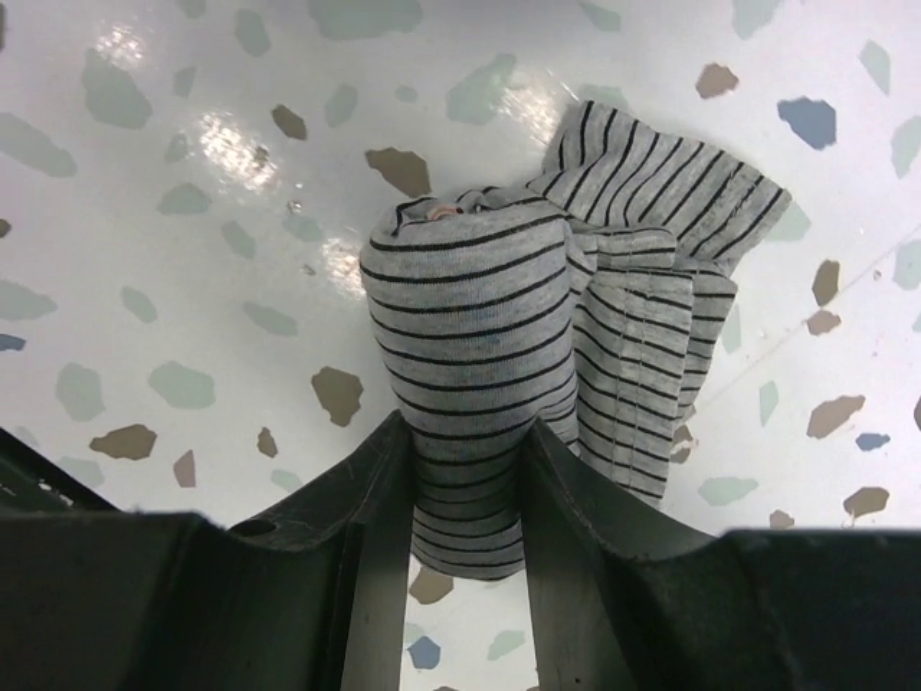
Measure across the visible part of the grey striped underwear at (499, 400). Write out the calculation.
Actual span ~ 12.7 cm
Edges: (429, 565), (624, 113)
Apparent span = sqrt((624 - 429)**2 + (565 - 113)**2) = 492 px
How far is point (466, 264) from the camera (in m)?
0.11
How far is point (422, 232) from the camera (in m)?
0.11
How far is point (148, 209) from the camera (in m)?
0.15
